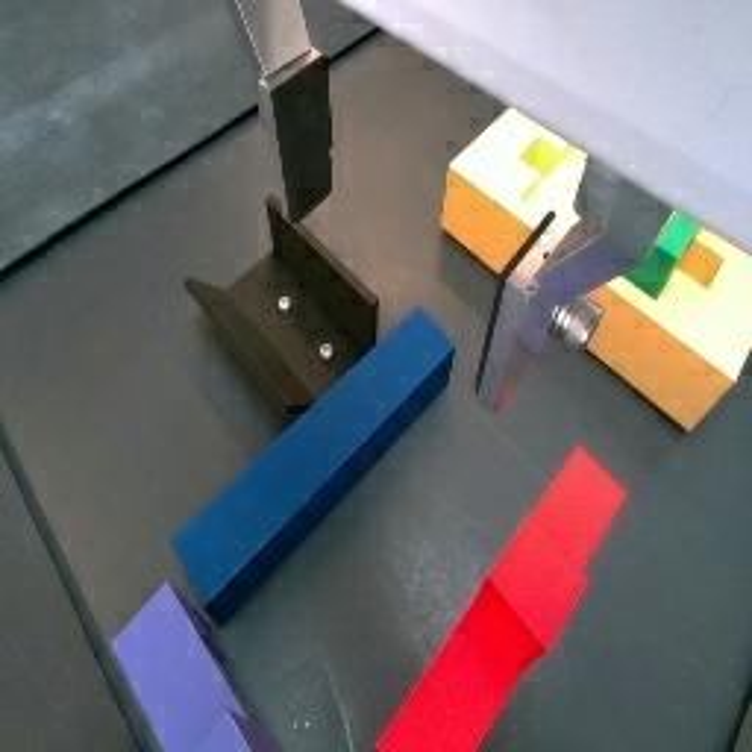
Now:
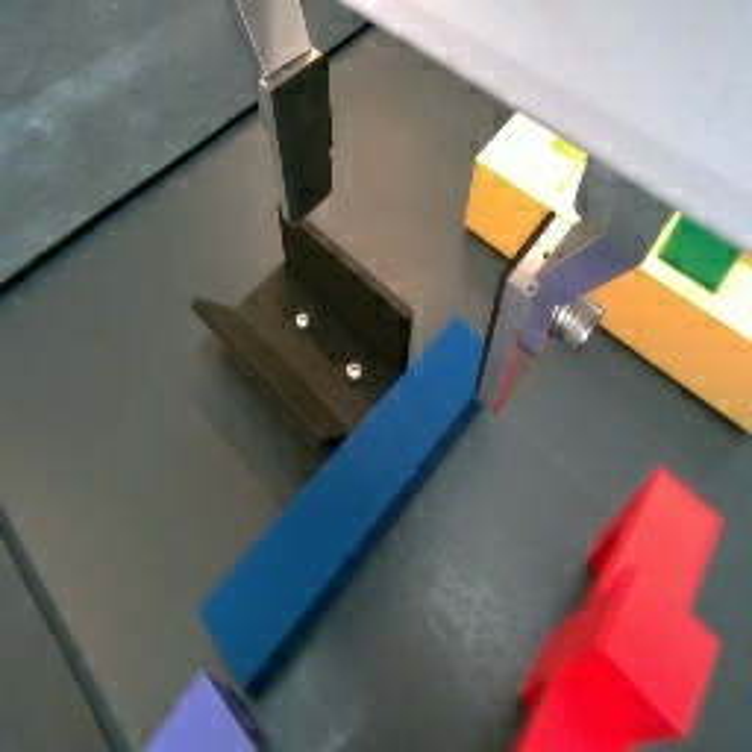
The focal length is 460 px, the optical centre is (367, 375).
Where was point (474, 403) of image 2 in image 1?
[430, 386]
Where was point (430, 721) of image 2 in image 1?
[369, 657]
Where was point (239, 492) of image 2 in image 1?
[218, 450]
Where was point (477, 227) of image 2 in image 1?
[451, 228]
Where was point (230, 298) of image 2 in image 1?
[221, 280]
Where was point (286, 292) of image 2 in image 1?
[271, 277]
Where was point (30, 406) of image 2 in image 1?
[41, 365]
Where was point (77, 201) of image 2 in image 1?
[91, 186]
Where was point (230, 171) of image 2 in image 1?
[231, 167]
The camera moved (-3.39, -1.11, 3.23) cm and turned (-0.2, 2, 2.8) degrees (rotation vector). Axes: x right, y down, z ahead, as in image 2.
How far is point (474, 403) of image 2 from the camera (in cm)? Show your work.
In image 1: (430, 386)
Lens distortion: small
Without the rotation = (430, 386) rotated by (0.2, -2, -2.8) degrees = (414, 382)
Parallax in x = 414 - 474 = -60 px
Pixels from centre = 414 - 367 = 47 px
Depth = (focal length × move right - pixels from centre × move ahead) / parallax = (460 × (-3.39) - 47 × 3.23) / (-60) = (-1559.4 - 151.81) / (-60) = -1711.21 / (-60) = 28.5 cm
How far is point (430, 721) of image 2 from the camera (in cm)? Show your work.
In image 1: (369, 657)
Lens distortion: small, but non-square pixels can throw off triangulation
Depth ≈ 23.1 cm
